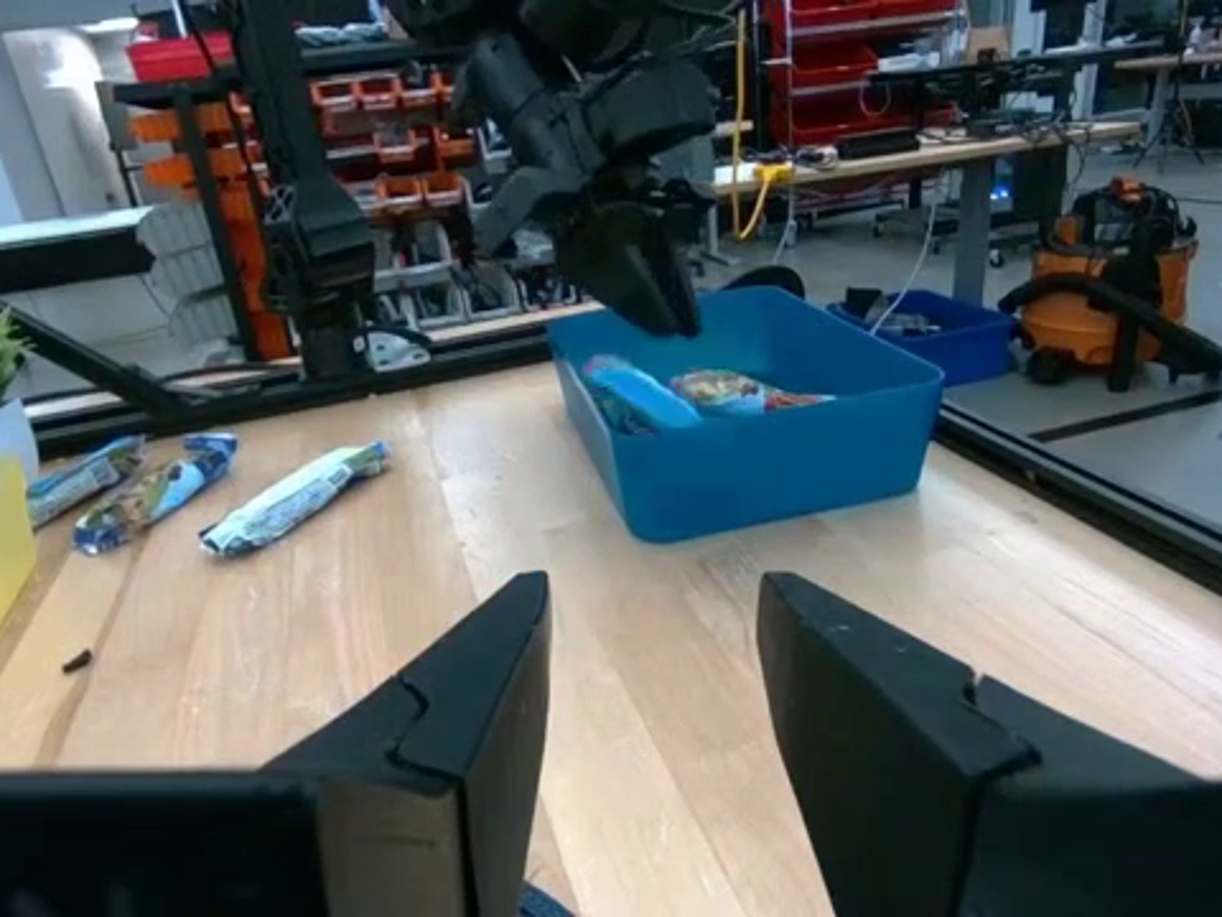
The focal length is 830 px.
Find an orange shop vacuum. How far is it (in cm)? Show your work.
Location: (1101, 301)
Edges: (1079, 196), (1127, 386)
Apparent size = sqrt((1127 - 1079)^2 + (386 - 196)^2) = 196 px
Real size: about 57.5 cm
Distance = focal length * real size / apparent size = 830 * 57.5 / 196 = 243.5 cm
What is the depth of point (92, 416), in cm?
71.3
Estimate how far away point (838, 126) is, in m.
3.557
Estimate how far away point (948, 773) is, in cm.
6.3
